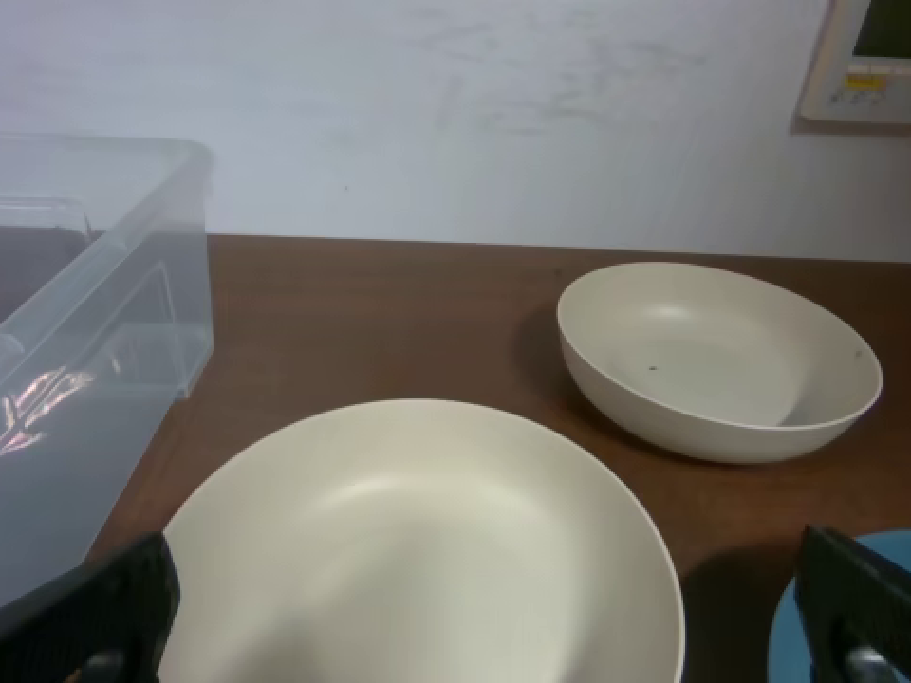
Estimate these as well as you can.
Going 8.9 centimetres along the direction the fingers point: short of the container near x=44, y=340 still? yes
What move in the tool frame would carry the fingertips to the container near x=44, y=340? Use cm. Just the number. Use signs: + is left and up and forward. (+15.7, -2.2, +13.0)
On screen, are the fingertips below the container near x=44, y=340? yes
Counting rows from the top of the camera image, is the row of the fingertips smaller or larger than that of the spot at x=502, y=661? smaller
